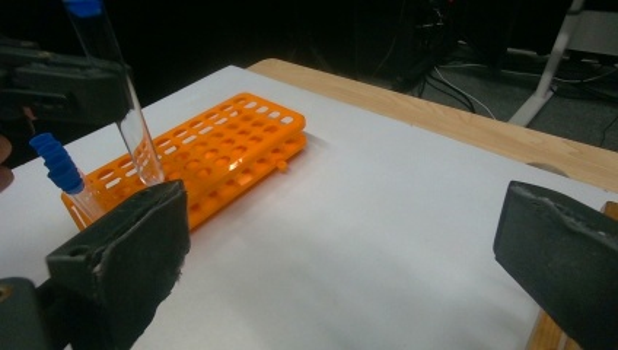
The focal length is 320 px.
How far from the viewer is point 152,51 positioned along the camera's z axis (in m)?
1.048

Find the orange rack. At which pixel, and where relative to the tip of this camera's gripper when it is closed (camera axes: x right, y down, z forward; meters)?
(212, 155), offset (-0.112, -0.027, 0.229)

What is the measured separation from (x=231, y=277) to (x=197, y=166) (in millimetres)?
117

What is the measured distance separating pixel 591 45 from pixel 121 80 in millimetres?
1719

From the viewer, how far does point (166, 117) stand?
504 millimetres

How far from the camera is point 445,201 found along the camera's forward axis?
0.308 m

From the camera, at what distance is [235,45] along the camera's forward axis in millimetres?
1349

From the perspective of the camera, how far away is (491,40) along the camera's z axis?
151.7 cm

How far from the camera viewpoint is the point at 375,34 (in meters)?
1.452

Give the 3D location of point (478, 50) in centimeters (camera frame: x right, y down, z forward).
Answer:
(90.3, -65.7, 166.6)

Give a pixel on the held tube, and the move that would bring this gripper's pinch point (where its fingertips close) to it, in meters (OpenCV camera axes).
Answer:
(143,149), offset (-0.098, -0.020, 0.059)

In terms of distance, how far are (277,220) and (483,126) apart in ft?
0.996

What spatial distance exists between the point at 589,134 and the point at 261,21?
1.459 meters

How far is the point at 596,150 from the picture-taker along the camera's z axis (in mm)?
360

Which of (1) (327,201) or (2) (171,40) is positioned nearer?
(1) (327,201)

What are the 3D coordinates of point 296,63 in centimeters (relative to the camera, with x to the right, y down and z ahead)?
(-6.0, -57.4, 163.8)

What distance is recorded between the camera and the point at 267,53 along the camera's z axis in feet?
5.008

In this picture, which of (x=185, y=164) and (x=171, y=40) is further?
(x=171, y=40)

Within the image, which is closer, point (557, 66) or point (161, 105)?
point (161, 105)
